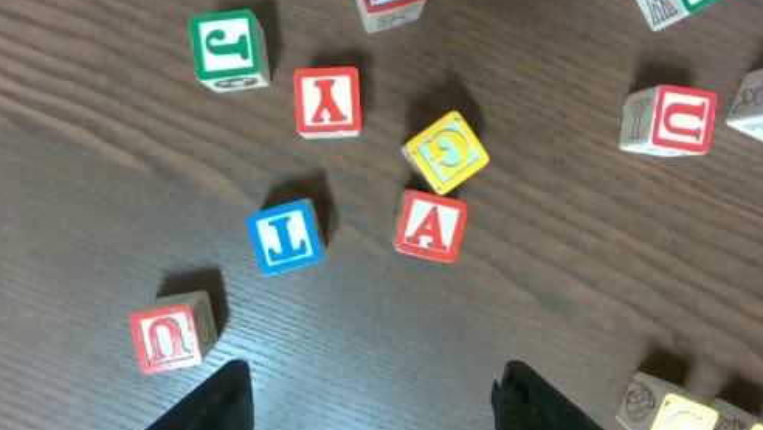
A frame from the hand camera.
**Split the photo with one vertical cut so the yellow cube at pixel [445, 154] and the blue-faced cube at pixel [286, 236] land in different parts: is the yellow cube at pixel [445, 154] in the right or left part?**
Right.

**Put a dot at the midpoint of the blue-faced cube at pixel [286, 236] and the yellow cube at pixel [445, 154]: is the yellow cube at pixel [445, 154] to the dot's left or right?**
Right.

